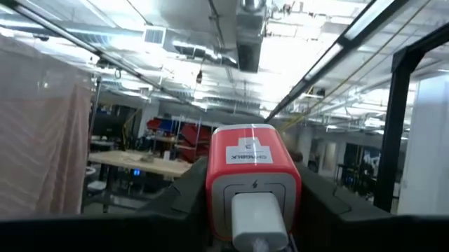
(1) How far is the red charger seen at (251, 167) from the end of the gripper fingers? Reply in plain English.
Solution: The red charger seen at (251, 167) sits 3.9 cm from the gripper's fingertips.
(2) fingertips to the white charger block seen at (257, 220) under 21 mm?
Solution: nope
